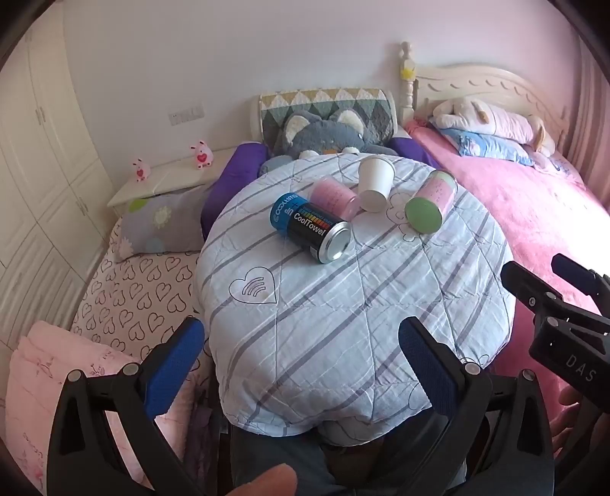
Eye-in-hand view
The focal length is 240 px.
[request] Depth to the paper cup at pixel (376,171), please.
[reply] 0.389 m
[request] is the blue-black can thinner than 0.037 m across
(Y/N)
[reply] N
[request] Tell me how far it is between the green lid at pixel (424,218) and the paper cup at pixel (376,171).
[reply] 0.123 m
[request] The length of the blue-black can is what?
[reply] 0.123 m
